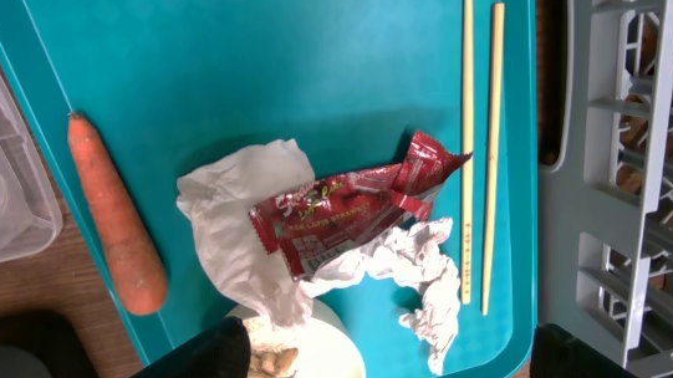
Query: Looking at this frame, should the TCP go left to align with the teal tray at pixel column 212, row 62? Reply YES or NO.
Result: YES
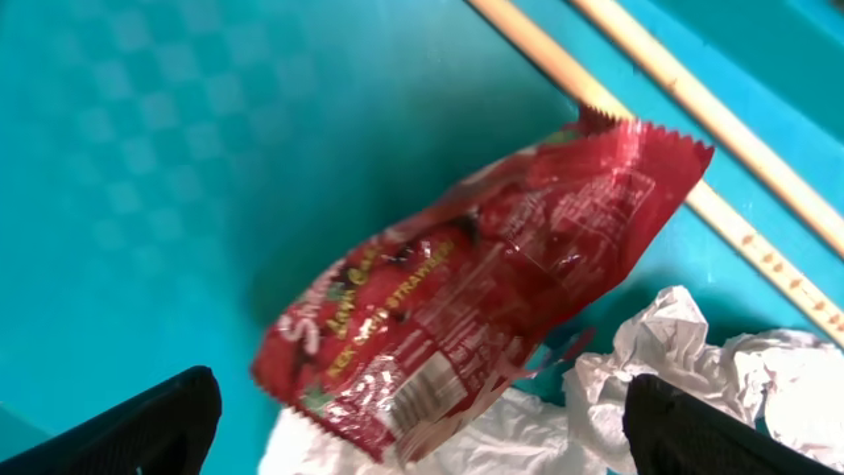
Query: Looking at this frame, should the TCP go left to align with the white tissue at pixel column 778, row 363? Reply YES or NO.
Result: NO
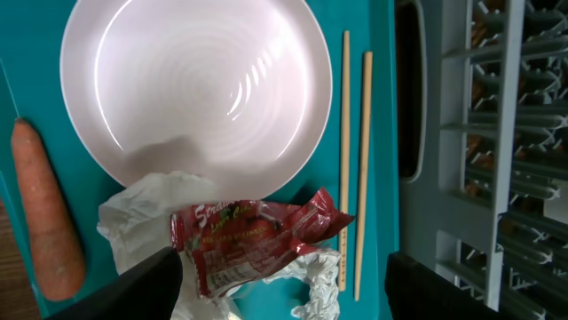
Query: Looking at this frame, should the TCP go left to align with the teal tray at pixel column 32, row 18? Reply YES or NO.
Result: YES
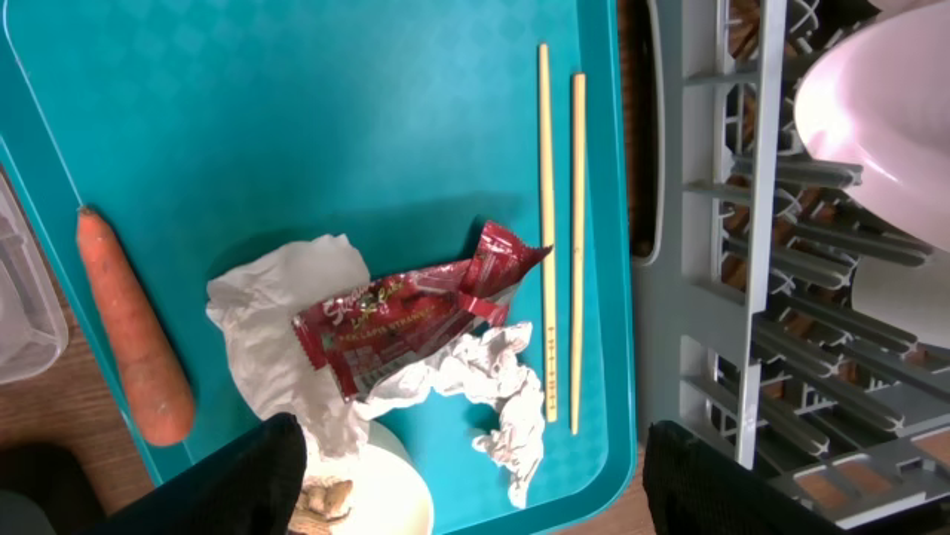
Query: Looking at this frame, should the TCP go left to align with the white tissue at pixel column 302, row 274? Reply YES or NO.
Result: YES
